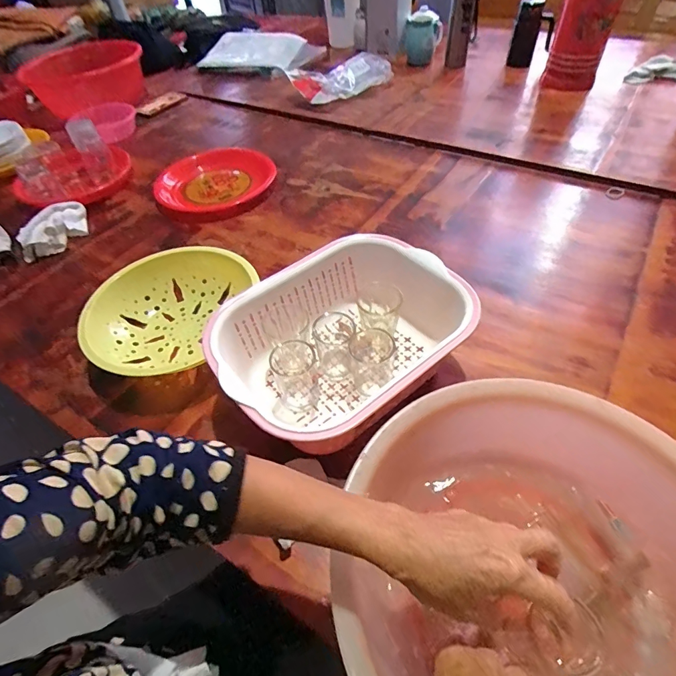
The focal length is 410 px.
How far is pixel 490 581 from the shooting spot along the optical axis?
0.27 metres

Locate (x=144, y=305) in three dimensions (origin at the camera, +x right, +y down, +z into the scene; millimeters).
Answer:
(-318, -53, 672)

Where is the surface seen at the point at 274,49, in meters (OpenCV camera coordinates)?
(-0.218, -0.983, 1.393)

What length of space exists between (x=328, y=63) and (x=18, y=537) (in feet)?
5.50

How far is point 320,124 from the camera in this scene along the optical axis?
43.34 inches

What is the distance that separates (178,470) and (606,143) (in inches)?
42.49

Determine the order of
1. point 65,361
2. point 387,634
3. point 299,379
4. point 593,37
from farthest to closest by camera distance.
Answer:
point 593,37
point 65,361
point 299,379
point 387,634

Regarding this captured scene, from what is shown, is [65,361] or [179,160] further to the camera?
[179,160]

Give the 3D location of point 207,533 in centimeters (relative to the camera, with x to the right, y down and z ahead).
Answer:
(-9.1, 13.6, 28.4)

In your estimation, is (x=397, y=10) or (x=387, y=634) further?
(x=397, y=10)

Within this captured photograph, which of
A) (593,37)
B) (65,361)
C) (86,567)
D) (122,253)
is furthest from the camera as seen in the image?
(593,37)

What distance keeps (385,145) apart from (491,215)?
35.9cm

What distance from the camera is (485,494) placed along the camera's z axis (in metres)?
0.44

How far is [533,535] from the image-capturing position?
304 mm

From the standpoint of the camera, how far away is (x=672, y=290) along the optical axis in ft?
2.07

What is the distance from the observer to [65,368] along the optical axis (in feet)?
2.04

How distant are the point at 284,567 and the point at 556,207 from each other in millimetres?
779

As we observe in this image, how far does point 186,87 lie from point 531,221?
47.56 inches

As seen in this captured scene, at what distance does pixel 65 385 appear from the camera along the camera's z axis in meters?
0.60

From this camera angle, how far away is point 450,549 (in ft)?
0.90

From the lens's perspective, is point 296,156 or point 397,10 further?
point 397,10

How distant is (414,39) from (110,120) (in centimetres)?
95.7

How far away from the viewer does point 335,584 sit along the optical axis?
1.066 ft
